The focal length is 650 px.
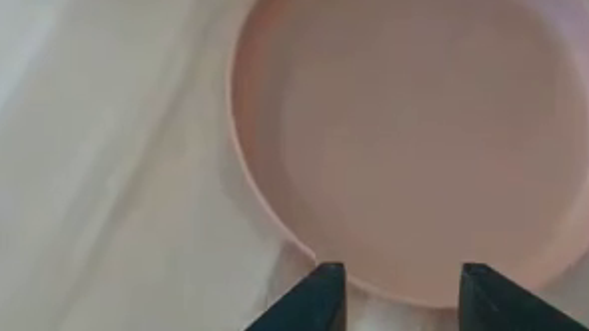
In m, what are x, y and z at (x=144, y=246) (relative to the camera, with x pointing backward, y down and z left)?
(-0.277, 0.034, 0.062)

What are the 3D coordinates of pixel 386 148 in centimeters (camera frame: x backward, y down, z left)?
(-29.8, -0.8, -4.3)

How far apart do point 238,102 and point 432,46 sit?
10.2 centimetres

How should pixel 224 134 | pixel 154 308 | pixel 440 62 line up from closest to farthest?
pixel 154 308 < pixel 224 134 < pixel 440 62

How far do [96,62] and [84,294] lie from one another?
103mm

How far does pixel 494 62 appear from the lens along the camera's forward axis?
0.317 metres

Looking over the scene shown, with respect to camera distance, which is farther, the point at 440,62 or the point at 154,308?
the point at 440,62

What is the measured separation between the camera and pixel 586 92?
1.036 ft

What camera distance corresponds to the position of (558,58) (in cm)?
32.1

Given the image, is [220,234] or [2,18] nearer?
[220,234]

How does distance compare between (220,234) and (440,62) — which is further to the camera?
(440,62)

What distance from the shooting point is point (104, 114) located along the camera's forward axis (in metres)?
0.292

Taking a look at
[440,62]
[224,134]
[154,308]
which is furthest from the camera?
[440,62]

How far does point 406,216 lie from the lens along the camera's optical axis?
290mm

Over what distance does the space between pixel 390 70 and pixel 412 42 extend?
0.020 metres

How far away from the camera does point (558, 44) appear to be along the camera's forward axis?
32.3cm

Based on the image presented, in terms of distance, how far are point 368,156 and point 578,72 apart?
0.396 ft

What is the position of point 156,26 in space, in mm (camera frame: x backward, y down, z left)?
(-307, -64, 63)

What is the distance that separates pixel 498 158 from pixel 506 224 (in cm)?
3.2

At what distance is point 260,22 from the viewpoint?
297mm

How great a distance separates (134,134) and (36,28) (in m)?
0.067

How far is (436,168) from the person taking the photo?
29.8 centimetres

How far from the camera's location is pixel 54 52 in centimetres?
29.9
